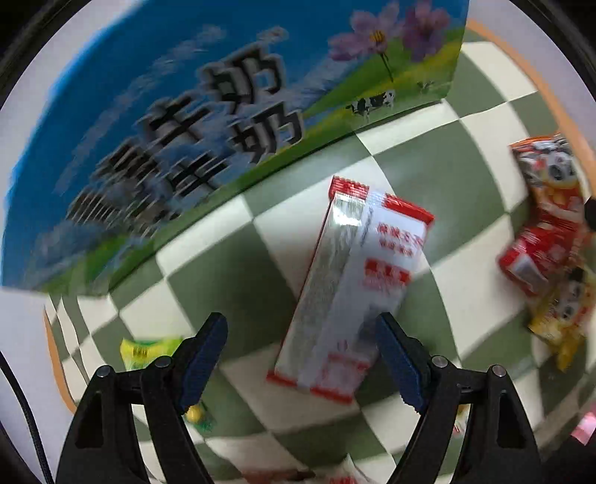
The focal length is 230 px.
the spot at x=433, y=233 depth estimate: 12.2 cm
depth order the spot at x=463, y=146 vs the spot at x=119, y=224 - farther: the spot at x=463, y=146
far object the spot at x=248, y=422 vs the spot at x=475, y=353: the spot at x=248, y=422
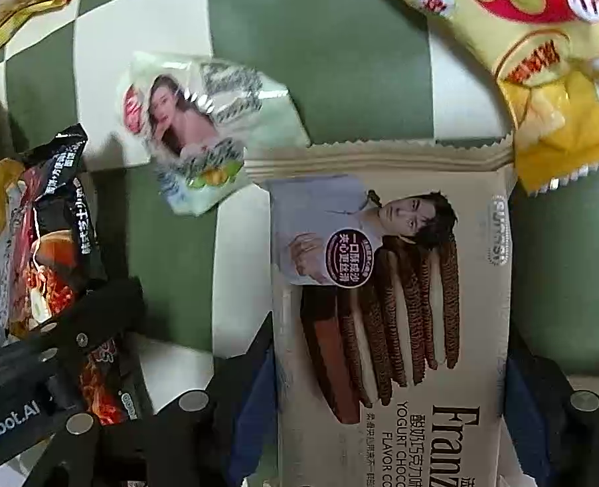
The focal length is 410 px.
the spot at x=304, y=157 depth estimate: 10.1 cm
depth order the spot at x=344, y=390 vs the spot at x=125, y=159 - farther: the spot at x=125, y=159
